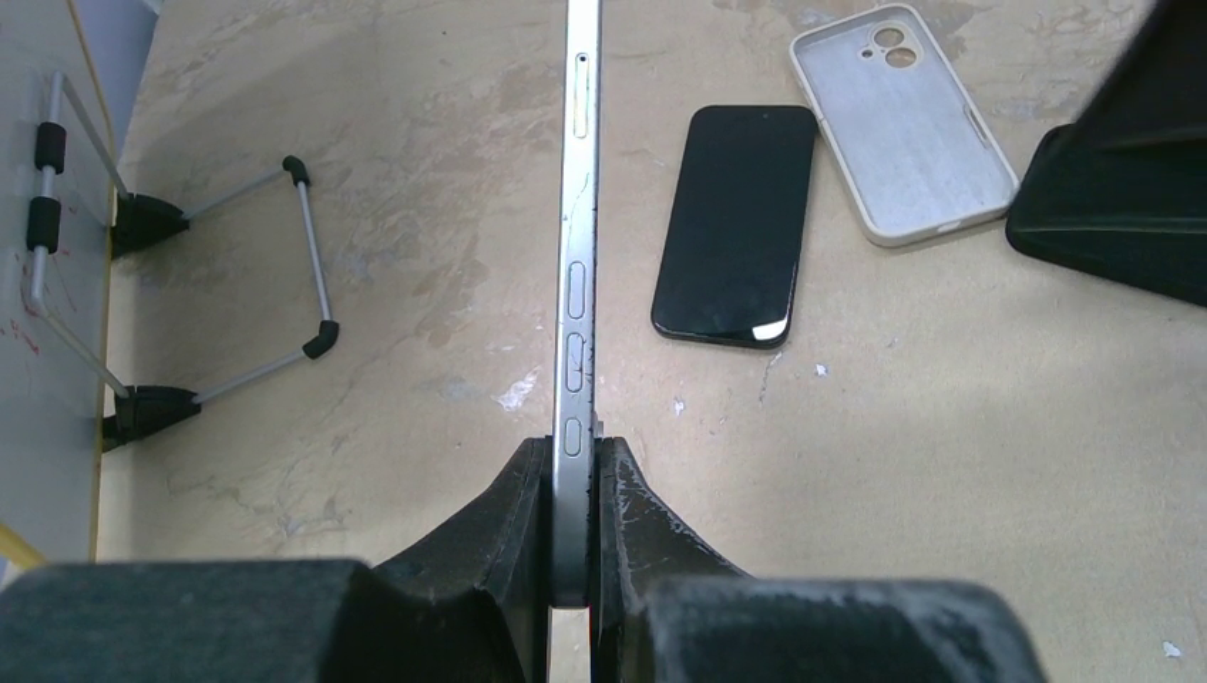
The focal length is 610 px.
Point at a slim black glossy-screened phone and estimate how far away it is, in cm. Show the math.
Pixel: (730, 252)
Endpoints: (672, 212), (802, 232)
Span in the image = √((802 − 672)² + (232 − 212)²) = 132 px
True span ≈ 7.0 cm
Depth = focal length × true span ÷ span in the image = 610 × 7.0 ÷ 132 = 32.3 cm
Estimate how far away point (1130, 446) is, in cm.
25.5
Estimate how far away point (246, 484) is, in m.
0.342
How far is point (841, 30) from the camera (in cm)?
36.9
